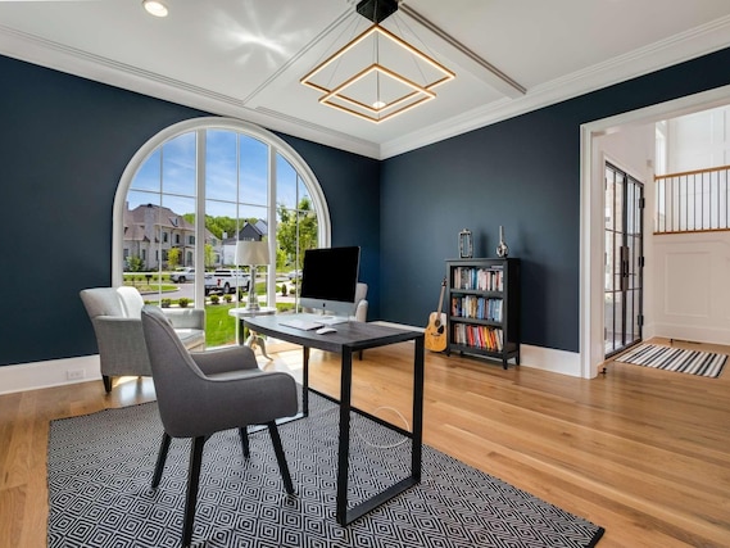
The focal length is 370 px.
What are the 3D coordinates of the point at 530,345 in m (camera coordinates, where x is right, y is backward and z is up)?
(1.74, -3.90, -0.76)

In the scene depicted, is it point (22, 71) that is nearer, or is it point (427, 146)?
point (22, 71)

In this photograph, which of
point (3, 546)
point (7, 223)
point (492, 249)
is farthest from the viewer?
point (492, 249)

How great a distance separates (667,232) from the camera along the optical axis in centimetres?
553

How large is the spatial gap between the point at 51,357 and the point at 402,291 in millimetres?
3926

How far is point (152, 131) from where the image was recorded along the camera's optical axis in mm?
3618

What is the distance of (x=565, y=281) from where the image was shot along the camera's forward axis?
3.67 meters

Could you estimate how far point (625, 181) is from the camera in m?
4.53

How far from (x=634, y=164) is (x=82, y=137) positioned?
244 inches

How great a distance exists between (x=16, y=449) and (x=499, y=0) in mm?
4011

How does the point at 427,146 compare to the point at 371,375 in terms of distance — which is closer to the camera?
the point at 371,375

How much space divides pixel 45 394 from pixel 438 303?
404cm

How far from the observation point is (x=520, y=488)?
1731 mm

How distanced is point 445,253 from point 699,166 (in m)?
6.35

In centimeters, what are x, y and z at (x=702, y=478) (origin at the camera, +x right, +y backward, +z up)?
(165, -183, -100)

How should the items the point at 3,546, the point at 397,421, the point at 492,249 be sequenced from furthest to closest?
the point at 492,249 > the point at 397,421 > the point at 3,546

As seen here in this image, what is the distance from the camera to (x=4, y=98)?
2.92m

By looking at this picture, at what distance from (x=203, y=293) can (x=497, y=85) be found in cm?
371

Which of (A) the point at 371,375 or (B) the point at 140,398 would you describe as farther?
(A) the point at 371,375

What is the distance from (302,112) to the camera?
4257 mm

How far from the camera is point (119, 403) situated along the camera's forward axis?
2717 millimetres

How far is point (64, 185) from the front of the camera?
3172mm

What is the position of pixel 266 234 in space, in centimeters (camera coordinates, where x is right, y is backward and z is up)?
(-123, -457, 49)
